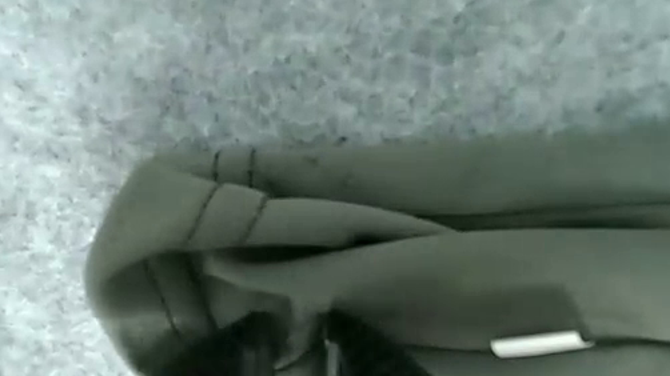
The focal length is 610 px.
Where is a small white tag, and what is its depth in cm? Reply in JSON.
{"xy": [539, 344], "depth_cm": 12.6}
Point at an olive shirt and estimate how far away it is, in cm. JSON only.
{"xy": [443, 274], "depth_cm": 11.8}
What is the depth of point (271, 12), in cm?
11.3
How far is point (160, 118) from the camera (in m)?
0.120
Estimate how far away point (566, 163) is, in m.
0.113
